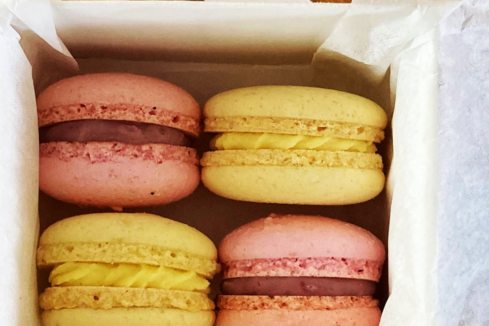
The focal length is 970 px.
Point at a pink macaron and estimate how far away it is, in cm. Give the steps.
Position in the image: (298, 287)
Opposite edges: (217, 299), (378, 277)
Span in the image = √((378 - 217)² + (299 - 277)²) = 162 px
Actual span ≈ 4.2 cm
Depth = focal length × actual span / span in the image = 970 × 4.2 / 162 = 25.1 cm
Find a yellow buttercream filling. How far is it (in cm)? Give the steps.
Position in the image: (287, 142)
Opposite edges: (212, 139), (374, 145)
Span in the image = √((374 - 212)² + (145 - 139)²) = 162 px
Actual span ≈ 4.2 cm
Depth = focal length × actual span / span in the image = 970 × 4.2 / 162 = 25.1 cm
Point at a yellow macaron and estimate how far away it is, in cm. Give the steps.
Position in the image: (293, 146)
Opposite edges: (212, 141), (376, 150)
Span in the image = √((376 - 212)² + (150 - 141)²) = 164 px
Actual span ≈ 4.3 cm
Depth = focal length × actual span / span in the image = 970 × 4.3 / 164 = 25.4 cm
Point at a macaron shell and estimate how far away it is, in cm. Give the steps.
Position in the image: (295, 183)
Opposite edges: (201, 179), (383, 186)
Span in the image = √((383 - 201)² + (186 - 179)²) = 182 px
Actual span ≈ 4.7 cm
Depth = focal length × actual span / span in the image = 970 × 4.7 / 182 = 25.0 cm
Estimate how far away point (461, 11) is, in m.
0.234
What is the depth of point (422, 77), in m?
0.239
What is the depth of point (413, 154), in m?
0.239
